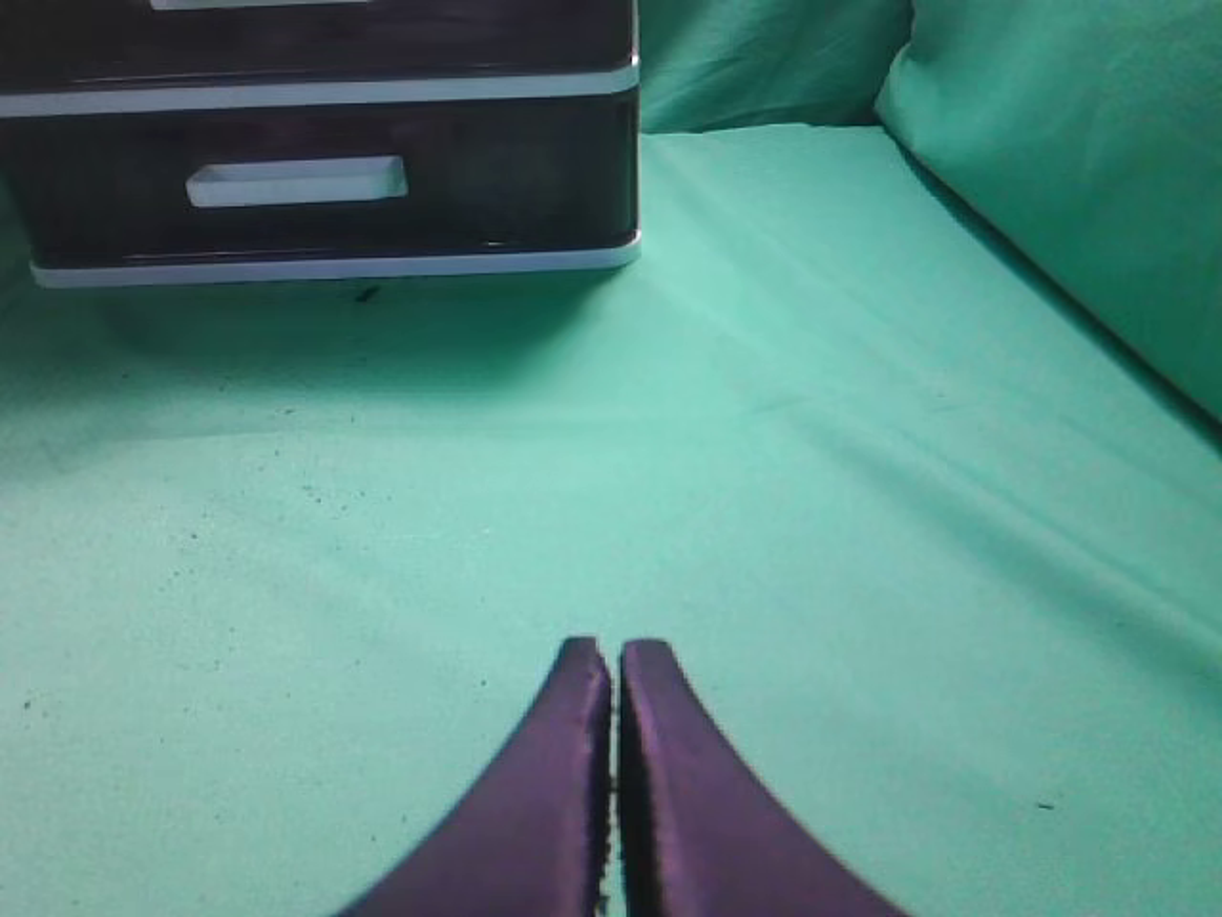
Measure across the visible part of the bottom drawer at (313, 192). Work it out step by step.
Real span ≈ 31.7 cm
Opposite edges: (17, 205), (635, 178)
Apparent span = √((635 - 17)² + (205 - 178)²) = 619 px
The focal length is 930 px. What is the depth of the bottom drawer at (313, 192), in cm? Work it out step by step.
Distance from the camera = focal length · real span / apparent span = 930 · 31.7 / 619 = 47.6 cm
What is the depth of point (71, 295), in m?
0.51
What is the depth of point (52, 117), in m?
0.45
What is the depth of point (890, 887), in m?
0.24
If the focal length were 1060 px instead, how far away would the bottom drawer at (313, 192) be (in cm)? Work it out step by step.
Distance from the camera = focal length · real span / apparent span = 1060 · 31.7 / 619 = 54.3 cm
